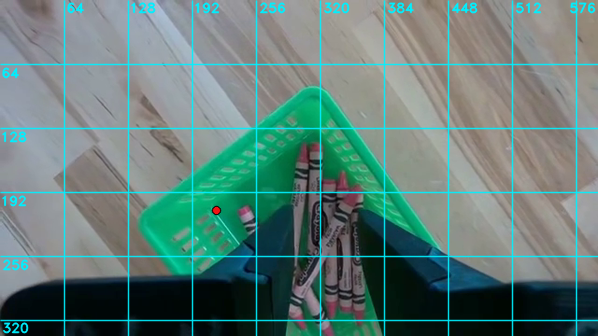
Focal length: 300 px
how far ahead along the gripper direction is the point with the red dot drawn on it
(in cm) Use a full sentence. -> The axial distance from the jaws to the point with the red dot drawn on it is 8.2 centimetres.
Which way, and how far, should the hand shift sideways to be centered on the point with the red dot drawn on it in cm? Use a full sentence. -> Centering the tool tip on the point with the red dot drawn on it calls for a sideways translation of 7.0 centimetres left.
